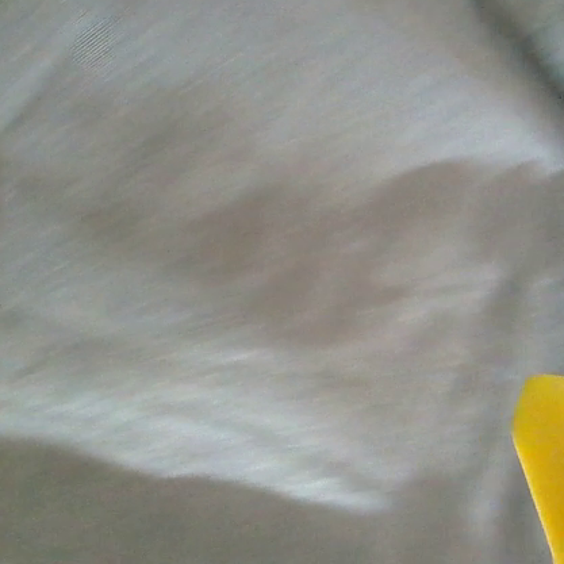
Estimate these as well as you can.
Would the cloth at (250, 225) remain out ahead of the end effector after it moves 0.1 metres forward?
No
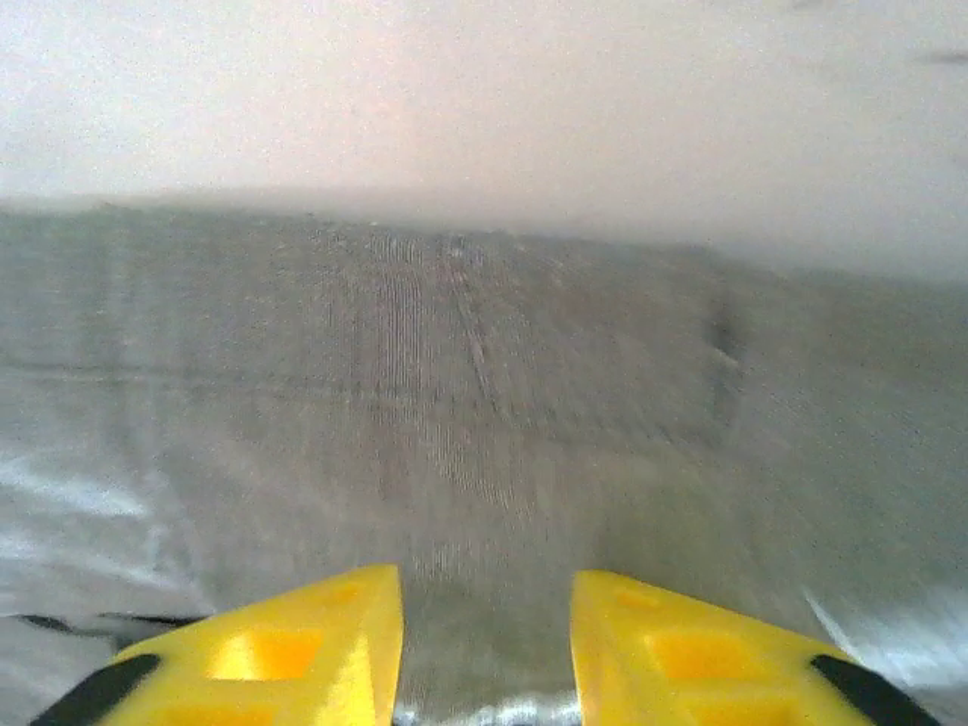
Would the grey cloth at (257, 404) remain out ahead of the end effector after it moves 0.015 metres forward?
Yes
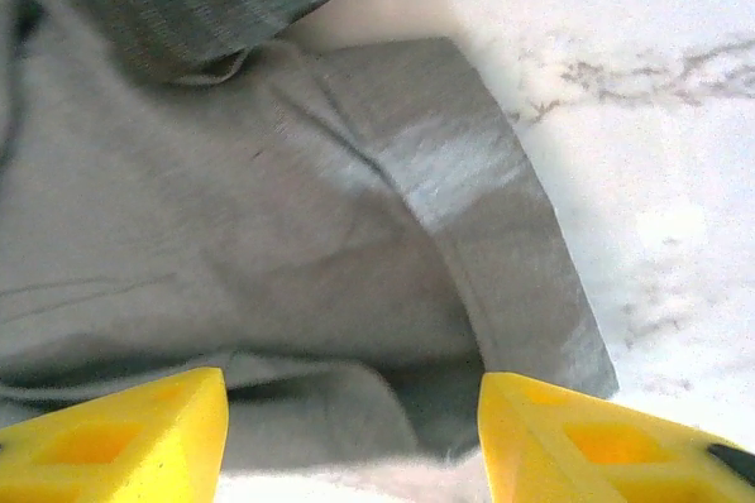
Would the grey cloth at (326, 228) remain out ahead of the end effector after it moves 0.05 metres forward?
Yes
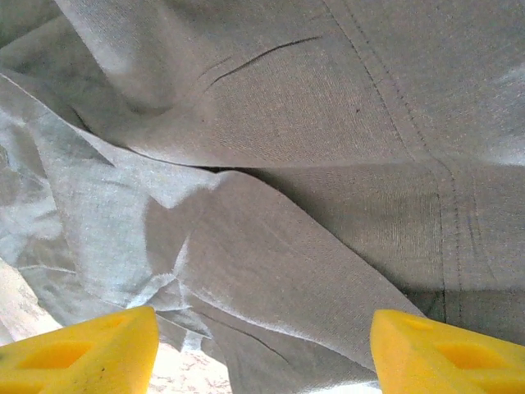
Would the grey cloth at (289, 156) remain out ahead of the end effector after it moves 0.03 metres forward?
Yes
